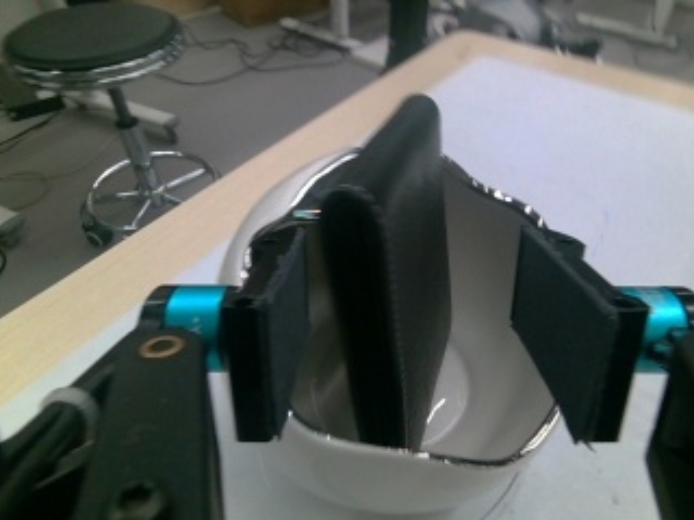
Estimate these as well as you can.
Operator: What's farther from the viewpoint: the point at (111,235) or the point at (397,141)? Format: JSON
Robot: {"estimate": "point at (111,235)"}
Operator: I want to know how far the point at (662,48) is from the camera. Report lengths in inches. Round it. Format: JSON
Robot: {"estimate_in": 89}
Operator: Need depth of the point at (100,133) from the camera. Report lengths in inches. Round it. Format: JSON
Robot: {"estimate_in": 64}
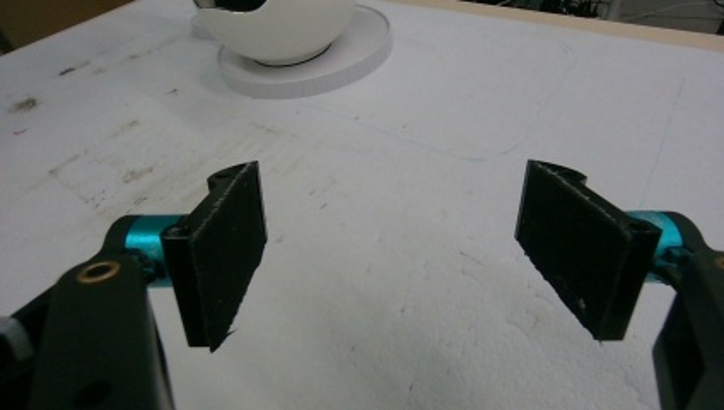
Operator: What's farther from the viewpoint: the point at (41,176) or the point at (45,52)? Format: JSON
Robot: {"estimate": "point at (45,52)"}
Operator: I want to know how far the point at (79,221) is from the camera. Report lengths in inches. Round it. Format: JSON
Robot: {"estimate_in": 9}
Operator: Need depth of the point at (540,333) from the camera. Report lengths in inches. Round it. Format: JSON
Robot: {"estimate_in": 6}
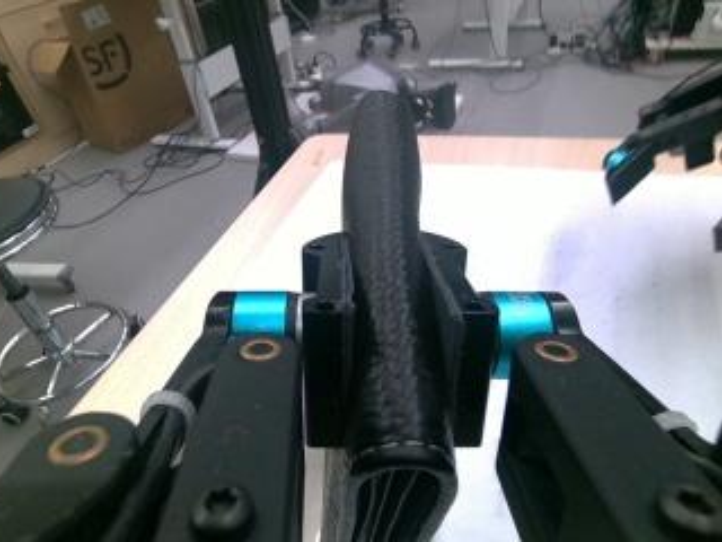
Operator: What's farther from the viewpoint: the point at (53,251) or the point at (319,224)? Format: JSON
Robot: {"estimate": "point at (53,251)"}
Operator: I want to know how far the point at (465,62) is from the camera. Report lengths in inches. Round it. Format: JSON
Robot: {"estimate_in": 107}
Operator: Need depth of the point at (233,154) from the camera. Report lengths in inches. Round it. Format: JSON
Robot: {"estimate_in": 85}
